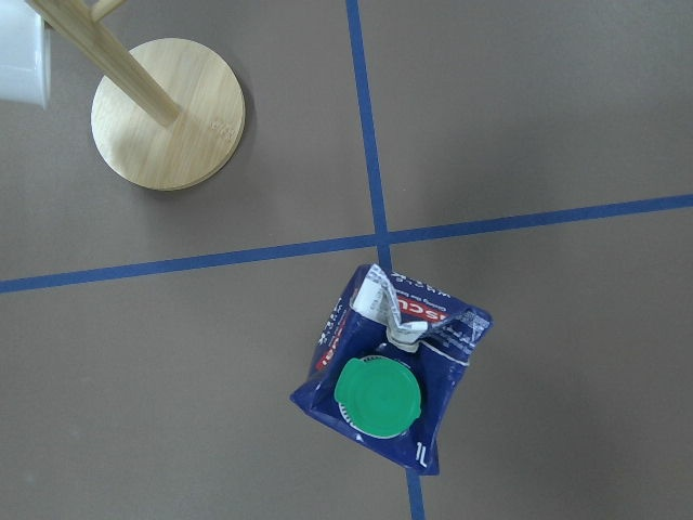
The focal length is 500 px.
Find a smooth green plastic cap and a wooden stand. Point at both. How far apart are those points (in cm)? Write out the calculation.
Smooth green plastic cap: pixel (379, 392), depth ≈ 20.3 cm
Wooden stand: pixel (169, 107), depth ≈ 39.6 cm
Difference in the image plane ≈ 23.2 cm
Depth difference = 39.6 − 20.3 = 19.3 cm
Total distance = √(difference in the image plane² + depth difference²) = √(23.2² + 19.3²) = 30.2 cm
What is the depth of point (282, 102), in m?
0.422
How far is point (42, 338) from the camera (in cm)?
41.3
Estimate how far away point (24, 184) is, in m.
0.427
